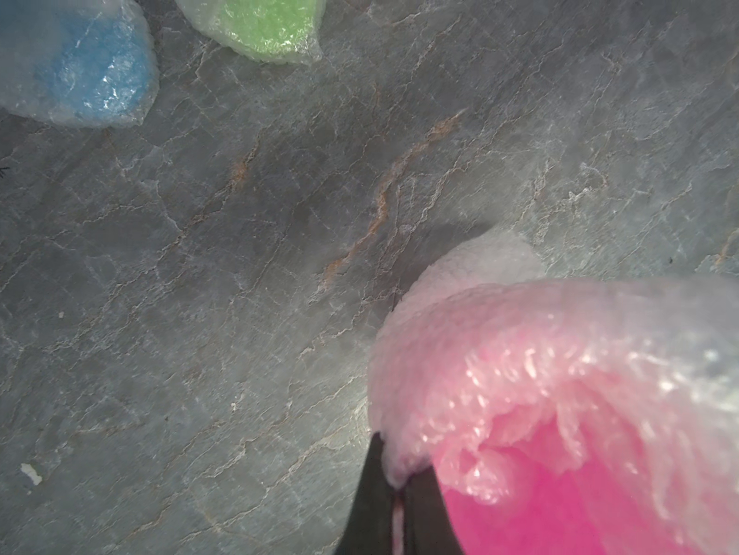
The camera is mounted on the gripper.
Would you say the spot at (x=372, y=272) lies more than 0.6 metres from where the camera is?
no

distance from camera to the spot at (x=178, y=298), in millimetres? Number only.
255

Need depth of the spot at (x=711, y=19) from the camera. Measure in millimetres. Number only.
246

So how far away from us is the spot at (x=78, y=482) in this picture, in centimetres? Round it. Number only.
26

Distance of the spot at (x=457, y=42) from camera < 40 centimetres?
yes

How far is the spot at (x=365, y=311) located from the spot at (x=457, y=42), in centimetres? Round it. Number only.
22

